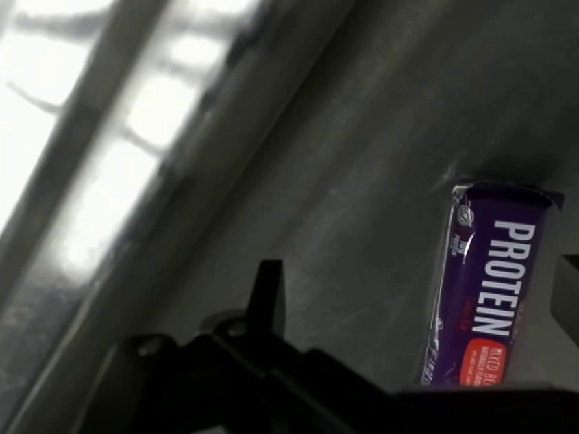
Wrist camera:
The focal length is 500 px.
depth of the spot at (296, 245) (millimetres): 247
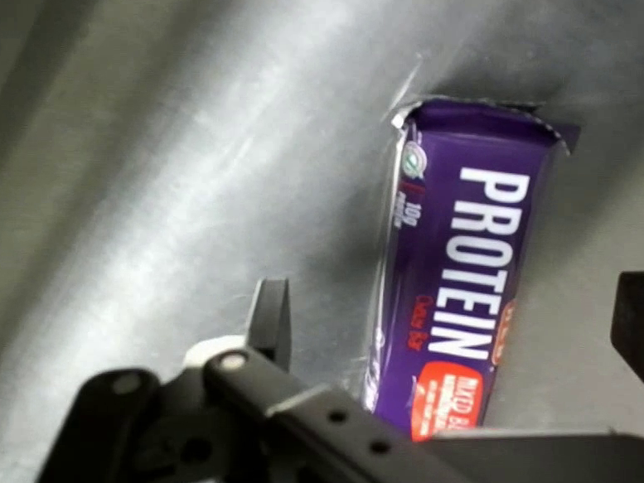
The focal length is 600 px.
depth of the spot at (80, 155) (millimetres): 176
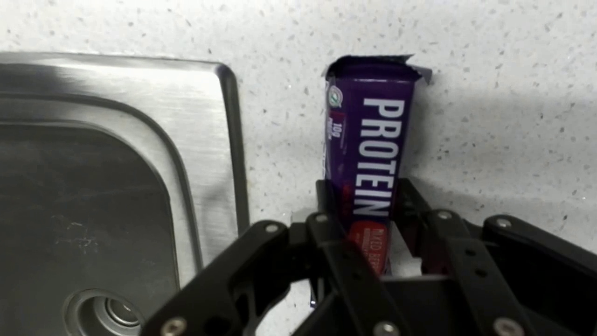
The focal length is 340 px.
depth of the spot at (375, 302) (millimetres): 78
